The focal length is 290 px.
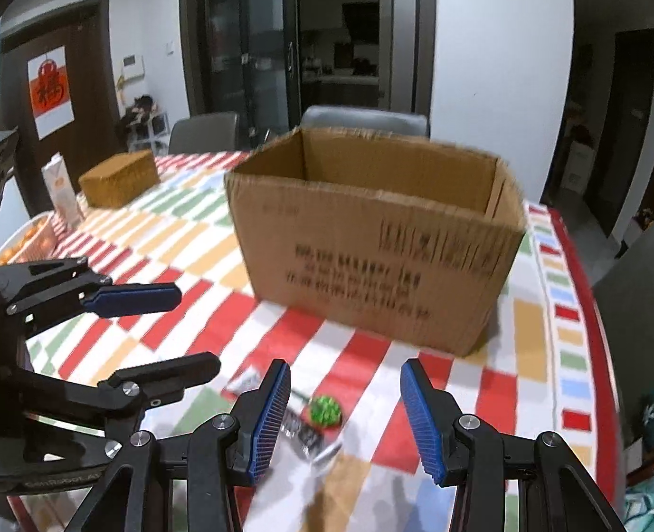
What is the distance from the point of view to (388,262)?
8.18 inches

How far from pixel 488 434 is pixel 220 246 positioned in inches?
16.00

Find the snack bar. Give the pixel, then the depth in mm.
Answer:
[306, 435], 189 mm

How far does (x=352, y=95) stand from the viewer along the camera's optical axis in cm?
304.4

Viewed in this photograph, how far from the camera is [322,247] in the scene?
0.740 ft

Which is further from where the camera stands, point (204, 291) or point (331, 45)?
point (331, 45)

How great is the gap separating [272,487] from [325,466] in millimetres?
44

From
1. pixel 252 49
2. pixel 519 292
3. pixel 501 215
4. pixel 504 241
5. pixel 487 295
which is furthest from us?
pixel 252 49

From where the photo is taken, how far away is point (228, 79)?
5.087 feet

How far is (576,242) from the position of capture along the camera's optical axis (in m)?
1.646

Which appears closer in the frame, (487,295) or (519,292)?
(487,295)

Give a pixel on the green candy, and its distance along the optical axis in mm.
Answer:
(326, 410), 201 mm

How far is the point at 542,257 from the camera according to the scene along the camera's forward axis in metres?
0.359

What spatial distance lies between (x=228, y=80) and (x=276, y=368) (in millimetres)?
2012

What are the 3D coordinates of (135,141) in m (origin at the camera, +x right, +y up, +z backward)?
(-1.487, 0.984, -1.765)

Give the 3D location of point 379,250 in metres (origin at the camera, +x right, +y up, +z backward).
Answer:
(0.037, 0.011, -0.204)

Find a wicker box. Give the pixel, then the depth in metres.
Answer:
(120, 178), 0.553 metres

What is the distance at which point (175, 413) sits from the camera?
21.4 centimetres

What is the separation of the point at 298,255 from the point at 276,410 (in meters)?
0.159

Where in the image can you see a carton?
(61, 193)

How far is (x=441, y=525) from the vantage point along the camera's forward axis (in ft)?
0.438
